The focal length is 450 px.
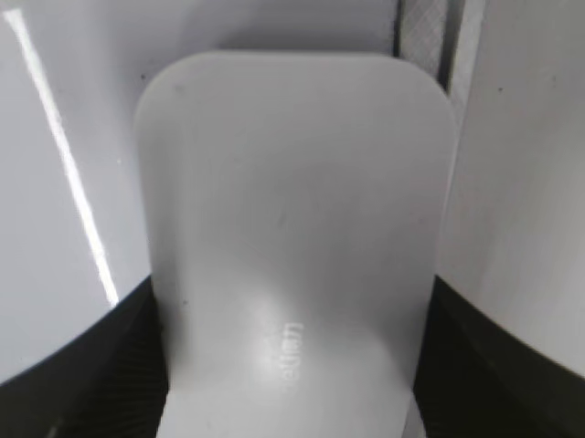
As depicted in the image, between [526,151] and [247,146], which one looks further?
[526,151]

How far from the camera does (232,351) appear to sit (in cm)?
10.3

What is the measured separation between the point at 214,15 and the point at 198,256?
2.36 inches

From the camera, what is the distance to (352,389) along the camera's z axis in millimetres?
107

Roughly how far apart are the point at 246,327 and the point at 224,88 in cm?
5.2

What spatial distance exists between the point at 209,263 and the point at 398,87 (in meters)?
0.052

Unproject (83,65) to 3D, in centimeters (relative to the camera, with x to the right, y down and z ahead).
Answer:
(-5.8, -3.7, 12.3)

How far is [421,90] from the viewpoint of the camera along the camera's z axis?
8.3 cm

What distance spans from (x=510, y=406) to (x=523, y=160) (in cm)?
9.3

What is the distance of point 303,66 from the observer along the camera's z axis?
0.267 ft

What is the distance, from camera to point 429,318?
97 mm

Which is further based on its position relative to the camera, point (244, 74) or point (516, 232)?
point (516, 232)

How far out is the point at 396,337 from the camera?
0.335 feet

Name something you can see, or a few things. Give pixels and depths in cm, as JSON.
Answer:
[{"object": "eraser", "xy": [292, 201], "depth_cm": 9.0}]

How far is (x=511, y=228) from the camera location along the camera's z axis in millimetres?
151

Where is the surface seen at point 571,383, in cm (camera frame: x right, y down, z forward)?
(4.1, 2.7, 6.7)

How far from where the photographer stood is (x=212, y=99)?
0.083 m

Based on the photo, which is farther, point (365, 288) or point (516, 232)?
point (516, 232)
